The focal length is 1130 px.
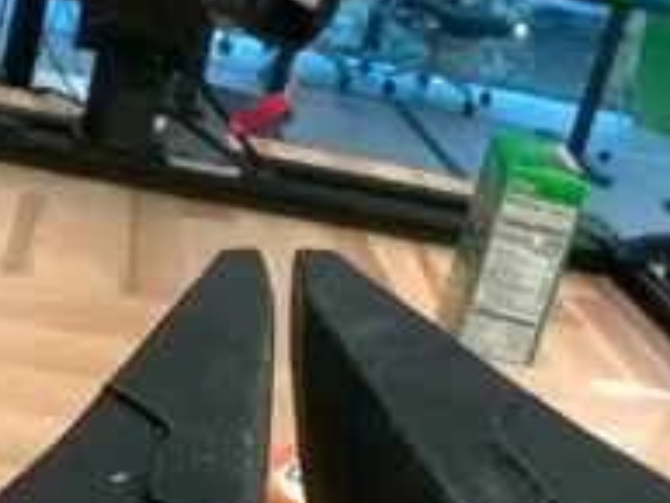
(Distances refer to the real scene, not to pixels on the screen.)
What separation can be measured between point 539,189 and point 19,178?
304mm

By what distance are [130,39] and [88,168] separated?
8.9 cm

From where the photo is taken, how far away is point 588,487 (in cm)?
6.8

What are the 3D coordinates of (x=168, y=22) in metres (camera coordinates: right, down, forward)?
(-0.105, -0.143, 0.700)

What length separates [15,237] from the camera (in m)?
0.588

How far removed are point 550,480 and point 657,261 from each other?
0.789m

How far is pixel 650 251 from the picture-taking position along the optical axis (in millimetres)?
835

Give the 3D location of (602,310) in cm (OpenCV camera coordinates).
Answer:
(16.2, 3.4, 74.4)

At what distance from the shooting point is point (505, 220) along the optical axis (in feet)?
1.929

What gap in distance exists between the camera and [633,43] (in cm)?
482.0

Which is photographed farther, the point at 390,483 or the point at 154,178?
the point at 154,178

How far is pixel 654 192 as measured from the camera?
442.4cm

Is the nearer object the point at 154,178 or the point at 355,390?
the point at 355,390

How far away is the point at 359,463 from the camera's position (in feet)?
0.276

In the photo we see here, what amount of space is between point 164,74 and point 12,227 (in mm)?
173

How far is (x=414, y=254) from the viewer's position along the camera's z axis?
0.745 metres

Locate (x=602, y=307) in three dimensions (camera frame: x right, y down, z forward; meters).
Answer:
(0.164, 0.032, 0.751)

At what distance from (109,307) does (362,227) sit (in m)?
0.352

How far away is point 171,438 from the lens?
71 millimetres
